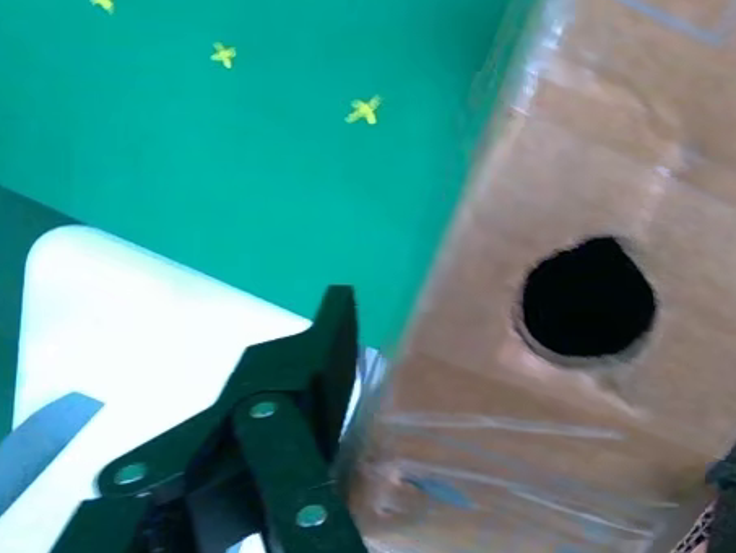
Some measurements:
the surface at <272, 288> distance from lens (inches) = 15.4
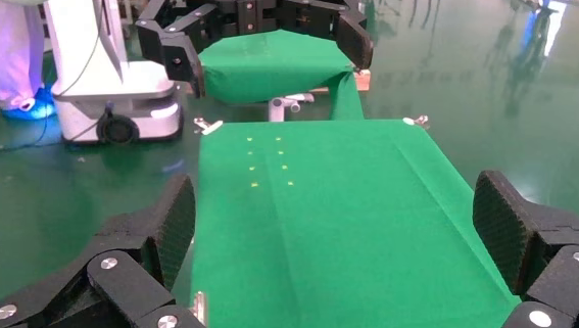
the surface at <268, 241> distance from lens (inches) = 30.3
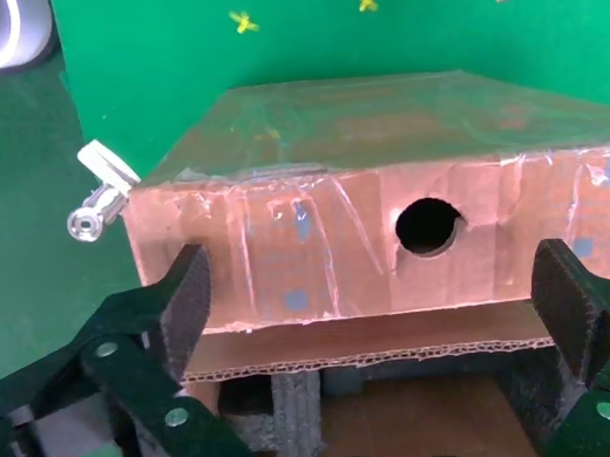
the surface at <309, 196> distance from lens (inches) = 5.5
